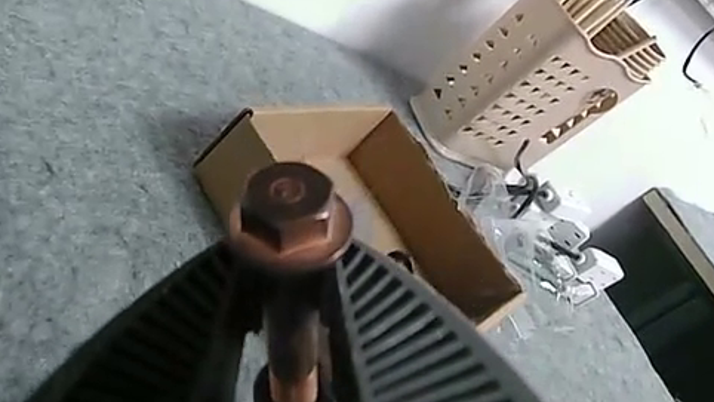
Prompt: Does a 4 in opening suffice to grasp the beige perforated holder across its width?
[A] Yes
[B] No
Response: [B]

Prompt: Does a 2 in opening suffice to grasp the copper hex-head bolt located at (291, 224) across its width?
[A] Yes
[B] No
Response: [A]

